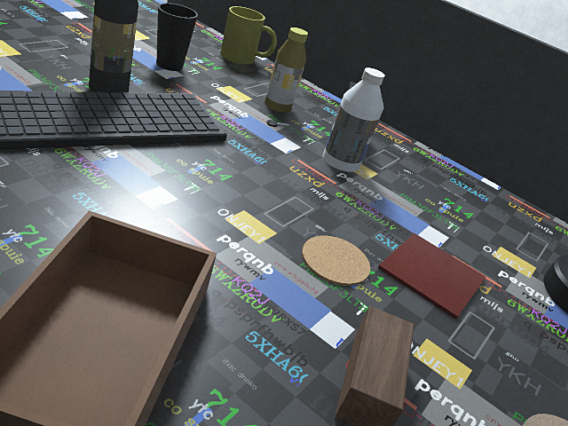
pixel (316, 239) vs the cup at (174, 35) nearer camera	pixel (316, 239)
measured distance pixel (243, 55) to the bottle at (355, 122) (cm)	38.1
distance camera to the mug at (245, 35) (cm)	106.6
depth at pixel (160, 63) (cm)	97.8
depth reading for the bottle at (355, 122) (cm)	80.8
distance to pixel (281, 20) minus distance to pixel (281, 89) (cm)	43.6
